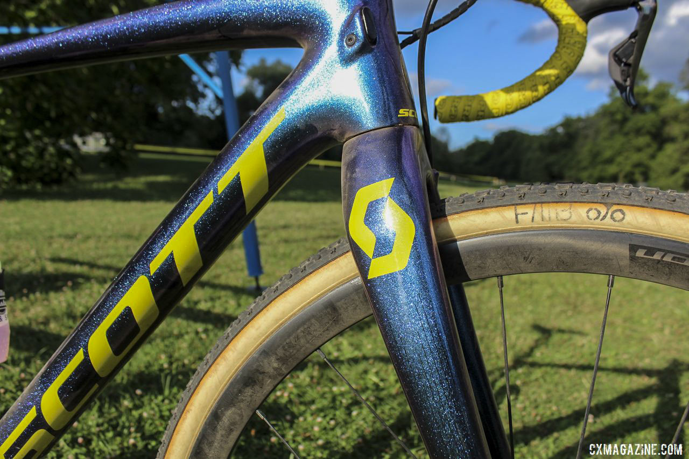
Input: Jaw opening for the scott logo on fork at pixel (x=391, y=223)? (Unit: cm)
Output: 4 cm
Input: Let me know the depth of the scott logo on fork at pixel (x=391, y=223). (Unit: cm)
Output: 42 cm
